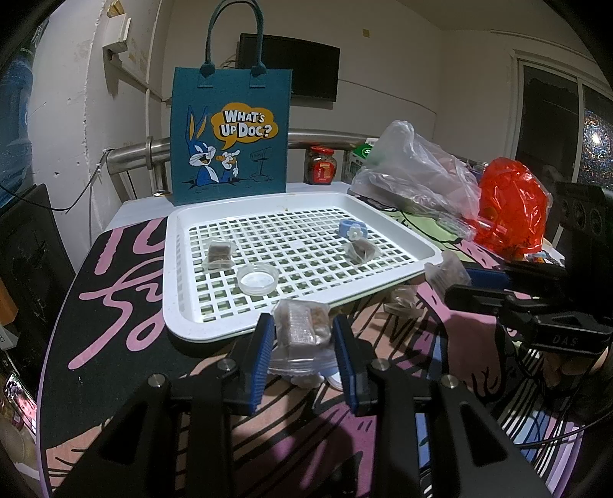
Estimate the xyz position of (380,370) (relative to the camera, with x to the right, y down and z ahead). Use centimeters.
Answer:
(2.7, 4.0, 7.4)

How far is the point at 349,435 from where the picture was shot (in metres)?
0.121

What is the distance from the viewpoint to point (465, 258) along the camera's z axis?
0.335m

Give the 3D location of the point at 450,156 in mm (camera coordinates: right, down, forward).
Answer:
(349, -245, 442)

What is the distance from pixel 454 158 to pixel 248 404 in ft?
1.955

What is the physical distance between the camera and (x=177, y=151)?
1.270 ft

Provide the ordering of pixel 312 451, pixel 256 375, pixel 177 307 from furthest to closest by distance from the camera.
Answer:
1. pixel 177 307
2. pixel 312 451
3. pixel 256 375

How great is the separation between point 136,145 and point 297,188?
42.9cm

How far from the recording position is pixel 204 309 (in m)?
0.194

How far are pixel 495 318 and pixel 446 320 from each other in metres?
0.082

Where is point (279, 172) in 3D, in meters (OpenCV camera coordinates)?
(-0.055, -0.196, 0.509)

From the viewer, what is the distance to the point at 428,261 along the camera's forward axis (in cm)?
24.9

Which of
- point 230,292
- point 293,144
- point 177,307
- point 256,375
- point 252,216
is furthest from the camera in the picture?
point 293,144

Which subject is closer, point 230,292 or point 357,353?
point 357,353

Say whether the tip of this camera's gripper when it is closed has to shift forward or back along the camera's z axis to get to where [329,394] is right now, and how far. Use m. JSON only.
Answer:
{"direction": "forward", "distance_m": 0.019}

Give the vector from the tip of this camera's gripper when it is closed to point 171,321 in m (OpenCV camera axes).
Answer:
(-0.096, 0.011, 0.017)

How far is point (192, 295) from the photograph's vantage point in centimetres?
20.8

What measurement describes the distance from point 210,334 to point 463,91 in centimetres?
291.2

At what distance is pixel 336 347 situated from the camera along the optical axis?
10.0 cm

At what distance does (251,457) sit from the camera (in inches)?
4.11

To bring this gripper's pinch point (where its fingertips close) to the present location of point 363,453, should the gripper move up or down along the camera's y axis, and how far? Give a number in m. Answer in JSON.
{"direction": "down", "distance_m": 0.091}

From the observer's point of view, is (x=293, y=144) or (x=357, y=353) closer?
(x=357, y=353)

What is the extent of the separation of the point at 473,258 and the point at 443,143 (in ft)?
8.166

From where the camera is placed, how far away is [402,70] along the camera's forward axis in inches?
61.62

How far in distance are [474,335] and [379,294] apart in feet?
0.401

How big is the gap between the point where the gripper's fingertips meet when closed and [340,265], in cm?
14.9
